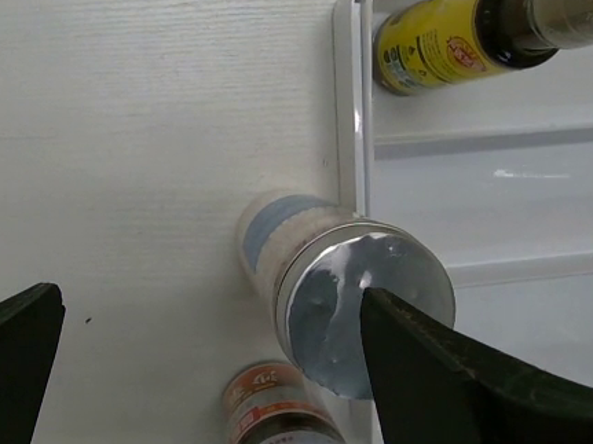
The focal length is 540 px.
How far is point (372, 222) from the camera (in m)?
0.181
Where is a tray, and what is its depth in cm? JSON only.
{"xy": [535, 176], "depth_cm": 31.8}
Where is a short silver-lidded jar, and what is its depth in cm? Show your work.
Pixel: (313, 253)
Endpoints: (277, 331), (392, 227)
Size in the image = √((392 − 277)² + (331 − 227)²) = 155 px
Actual size ≈ 5.0 cm
Depth = focal length × actual size / size in the image = 540 × 5.0 / 155 = 17.4 cm
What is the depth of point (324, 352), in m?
0.173
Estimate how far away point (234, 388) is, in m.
0.316
